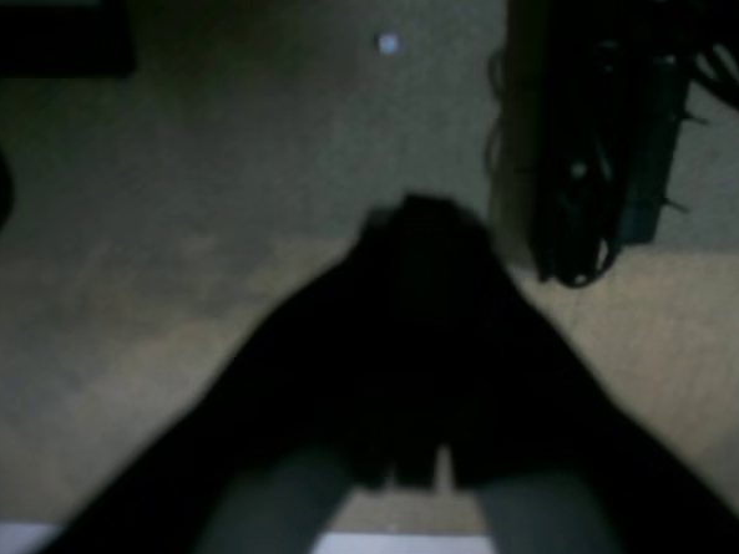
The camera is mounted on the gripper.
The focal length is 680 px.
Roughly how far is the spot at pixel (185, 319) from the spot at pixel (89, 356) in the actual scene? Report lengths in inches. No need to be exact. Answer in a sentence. Measured in 3D, the distance from the spot at pixel (185, 319) to the spot at pixel (89, 356) is 6 in.
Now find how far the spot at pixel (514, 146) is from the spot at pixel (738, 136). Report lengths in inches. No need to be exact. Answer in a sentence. The spot at pixel (738, 136) and the spot at pixel (514, 146) sit about 9 in from each other.
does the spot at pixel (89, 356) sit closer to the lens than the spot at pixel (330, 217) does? no
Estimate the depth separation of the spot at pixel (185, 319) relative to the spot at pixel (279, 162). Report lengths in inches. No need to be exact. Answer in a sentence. Measured from the camera, the spot at pixel (185, 319) sits behind the spot at pixel (279, 162) by 6 in.
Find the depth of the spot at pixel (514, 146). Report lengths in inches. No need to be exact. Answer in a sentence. The camera depth at the spot at pixel (514, 146) is 27 in.
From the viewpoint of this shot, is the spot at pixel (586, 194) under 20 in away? no
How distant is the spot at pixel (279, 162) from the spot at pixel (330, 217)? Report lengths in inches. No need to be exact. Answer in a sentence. The vector from the spot at pixel (330, 217) to the spot at pixel (279, 162) has a length of 3 in.
